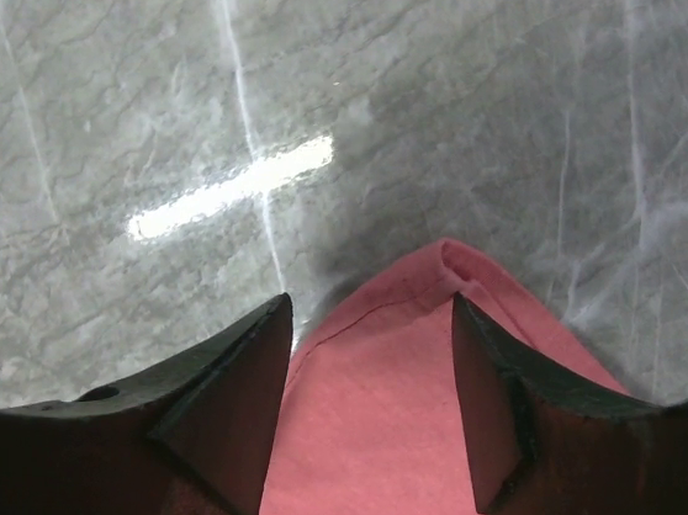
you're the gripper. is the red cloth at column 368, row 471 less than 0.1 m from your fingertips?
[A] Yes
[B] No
[A]
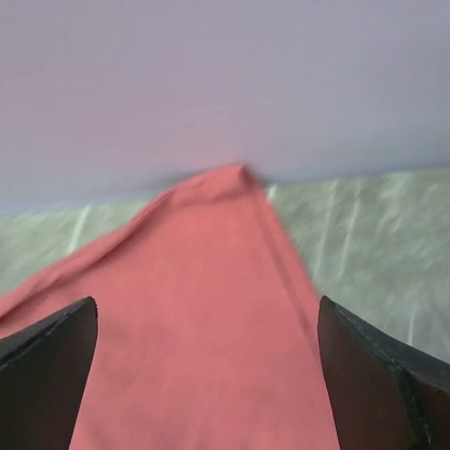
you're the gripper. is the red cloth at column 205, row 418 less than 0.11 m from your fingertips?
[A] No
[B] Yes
[A]
